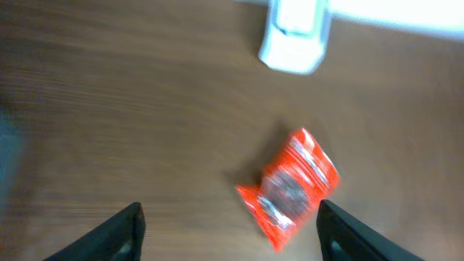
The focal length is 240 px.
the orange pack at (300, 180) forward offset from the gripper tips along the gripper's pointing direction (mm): 225
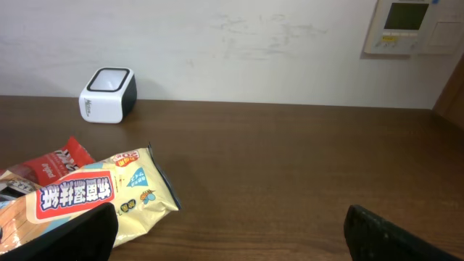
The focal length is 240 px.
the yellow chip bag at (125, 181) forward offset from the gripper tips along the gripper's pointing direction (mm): 163
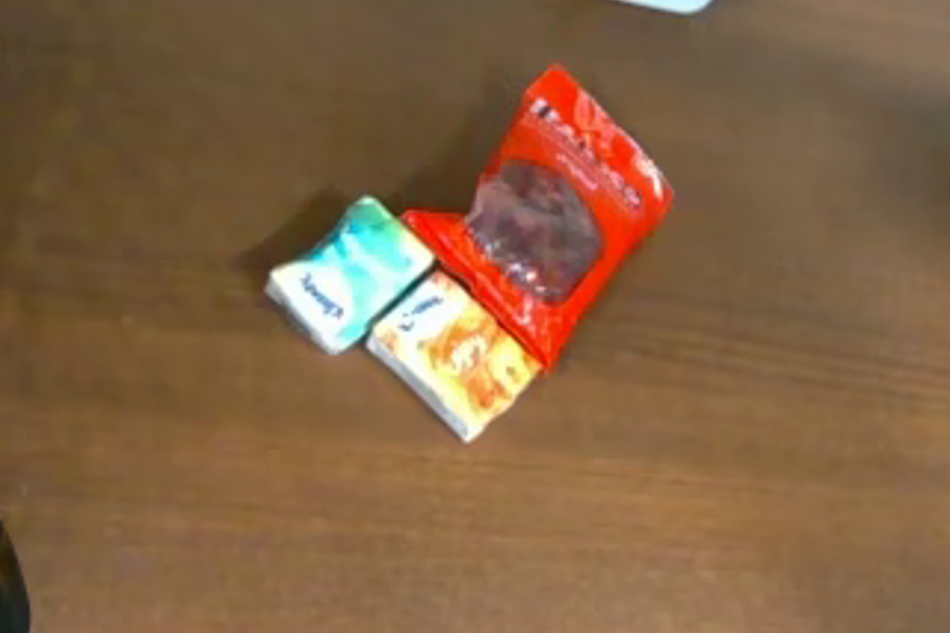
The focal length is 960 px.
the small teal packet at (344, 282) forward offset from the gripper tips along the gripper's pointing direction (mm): 353
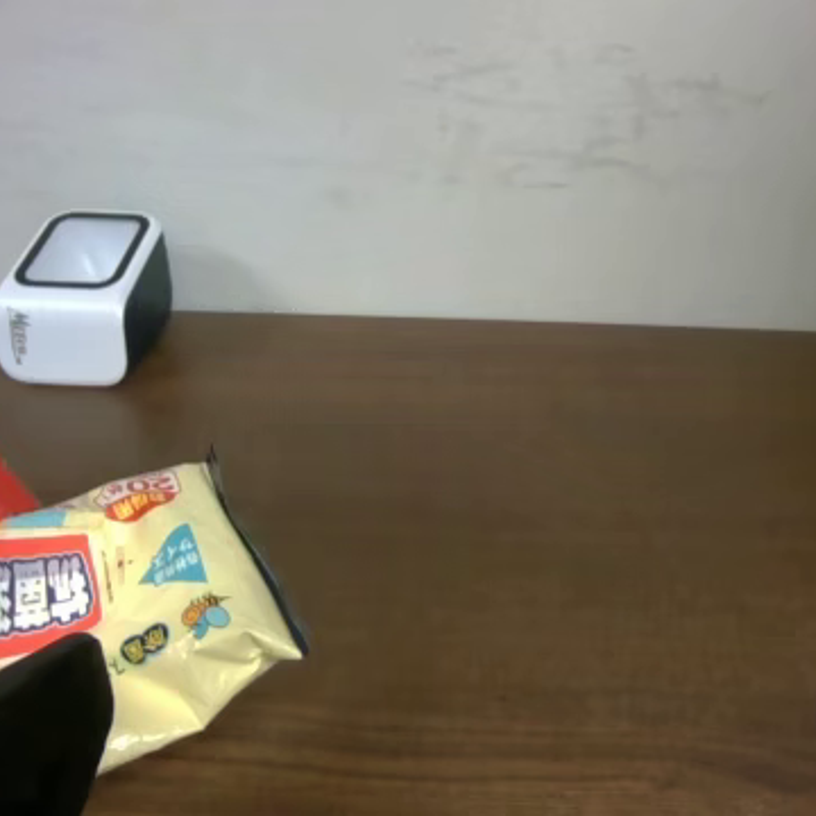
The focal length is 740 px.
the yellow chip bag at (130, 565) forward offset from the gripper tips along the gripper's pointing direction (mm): 165
